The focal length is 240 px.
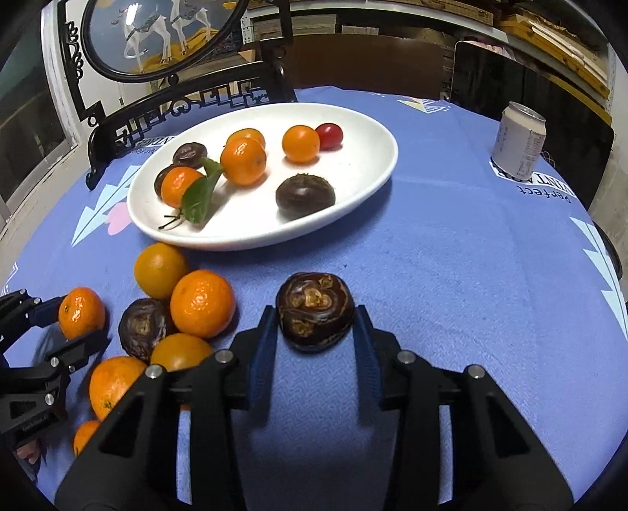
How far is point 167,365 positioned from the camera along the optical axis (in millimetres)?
82

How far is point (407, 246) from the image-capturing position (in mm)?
159

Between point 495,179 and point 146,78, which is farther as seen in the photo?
point 146,78

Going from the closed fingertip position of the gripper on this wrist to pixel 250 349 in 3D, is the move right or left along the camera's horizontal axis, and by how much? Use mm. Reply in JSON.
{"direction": "left", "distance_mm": 26}

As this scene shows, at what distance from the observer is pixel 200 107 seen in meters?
0.323

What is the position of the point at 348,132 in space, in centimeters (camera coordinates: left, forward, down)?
(-3.8, 24.2, -12.9)

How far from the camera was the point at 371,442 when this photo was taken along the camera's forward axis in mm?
84

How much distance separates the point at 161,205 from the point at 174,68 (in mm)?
268

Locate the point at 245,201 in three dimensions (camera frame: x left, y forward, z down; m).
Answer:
(0.056, 0.188, -0.039)

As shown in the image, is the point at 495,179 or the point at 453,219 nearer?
the point at 453,219

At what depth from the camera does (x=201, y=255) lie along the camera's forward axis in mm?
161

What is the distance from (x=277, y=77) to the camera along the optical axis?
0.306 meters

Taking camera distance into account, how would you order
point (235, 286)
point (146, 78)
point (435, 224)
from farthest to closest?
point (146, 78) → point (435, 224) → point (235, 286)

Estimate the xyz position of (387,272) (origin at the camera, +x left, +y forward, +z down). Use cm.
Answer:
(-4.6, 14.6, 1.4)

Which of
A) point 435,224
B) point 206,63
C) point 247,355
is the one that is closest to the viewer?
point 247,355

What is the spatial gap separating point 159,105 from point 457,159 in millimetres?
457

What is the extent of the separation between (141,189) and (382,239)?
21.8cm

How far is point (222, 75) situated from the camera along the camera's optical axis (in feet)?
0.960

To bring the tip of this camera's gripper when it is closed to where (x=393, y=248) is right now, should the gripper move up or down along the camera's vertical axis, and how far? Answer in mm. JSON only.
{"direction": "up", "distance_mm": 37}

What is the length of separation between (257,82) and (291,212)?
1.028ft

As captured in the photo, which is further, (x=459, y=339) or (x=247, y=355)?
(x=459, y=339)

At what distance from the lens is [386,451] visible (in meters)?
0.080

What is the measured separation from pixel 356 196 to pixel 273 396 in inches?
4.58

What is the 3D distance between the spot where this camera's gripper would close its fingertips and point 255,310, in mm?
36

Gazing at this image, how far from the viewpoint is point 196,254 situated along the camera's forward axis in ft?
0.533

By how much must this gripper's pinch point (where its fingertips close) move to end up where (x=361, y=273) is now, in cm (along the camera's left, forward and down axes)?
(-2.8, 1.8, -2.2)

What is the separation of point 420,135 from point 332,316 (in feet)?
0.927
